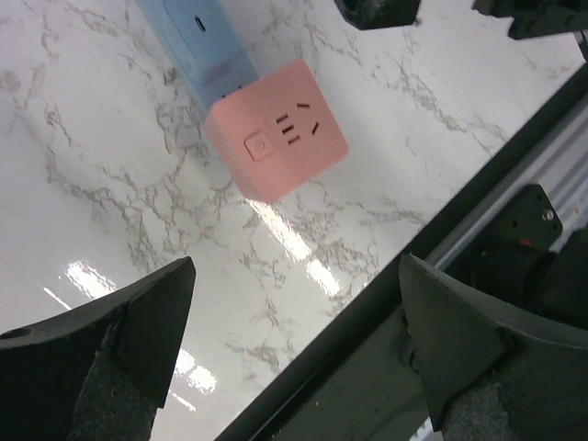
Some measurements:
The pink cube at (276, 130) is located 8.0 cm from the end effector's fingertips.
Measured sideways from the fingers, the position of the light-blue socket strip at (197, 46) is 5.2 cm to the left.
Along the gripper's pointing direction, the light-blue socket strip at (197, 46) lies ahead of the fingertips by 11.2 cm.
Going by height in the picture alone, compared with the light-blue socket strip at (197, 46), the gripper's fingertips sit lower.
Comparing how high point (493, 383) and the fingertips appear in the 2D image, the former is lower.
